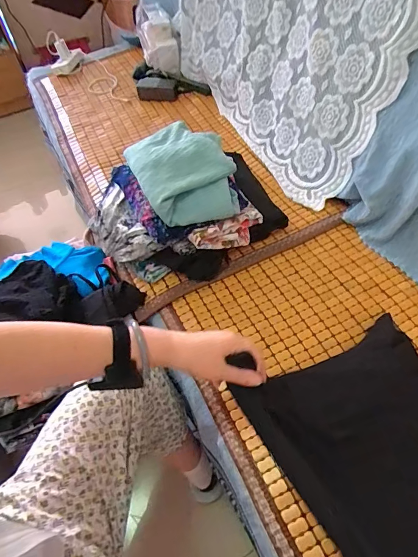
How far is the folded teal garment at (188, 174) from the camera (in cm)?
77.2
